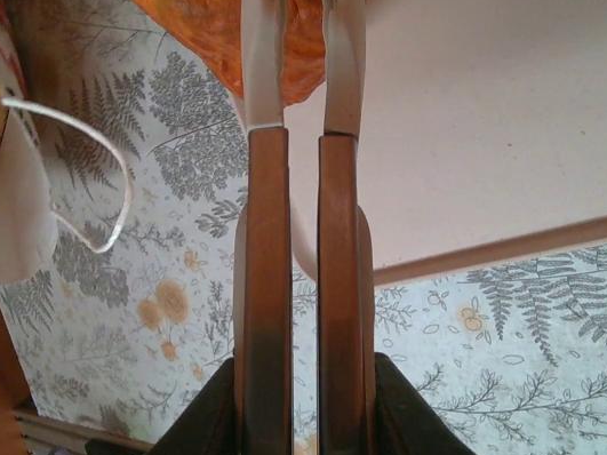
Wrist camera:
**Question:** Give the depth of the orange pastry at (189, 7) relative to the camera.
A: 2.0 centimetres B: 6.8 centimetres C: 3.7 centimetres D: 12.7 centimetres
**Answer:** D

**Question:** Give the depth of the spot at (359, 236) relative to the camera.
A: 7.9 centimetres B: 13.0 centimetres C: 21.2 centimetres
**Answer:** A

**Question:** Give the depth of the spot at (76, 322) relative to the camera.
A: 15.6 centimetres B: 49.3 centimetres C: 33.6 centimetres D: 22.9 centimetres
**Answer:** B

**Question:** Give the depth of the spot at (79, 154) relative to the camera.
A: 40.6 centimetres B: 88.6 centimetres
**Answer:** A

